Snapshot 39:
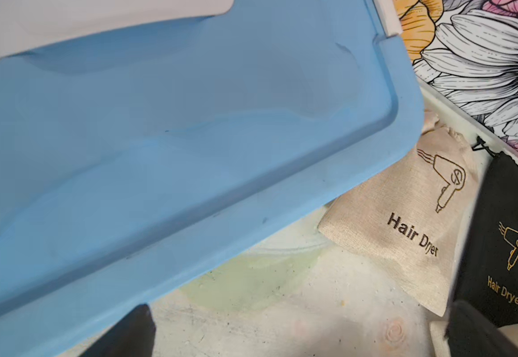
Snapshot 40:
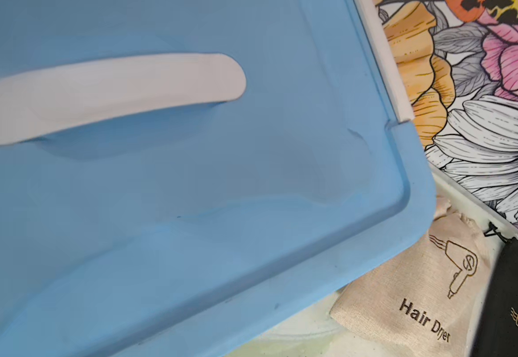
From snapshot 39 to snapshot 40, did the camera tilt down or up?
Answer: Up
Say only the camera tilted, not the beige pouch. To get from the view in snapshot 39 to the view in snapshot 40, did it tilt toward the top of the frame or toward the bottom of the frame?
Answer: Toward the top of the frame
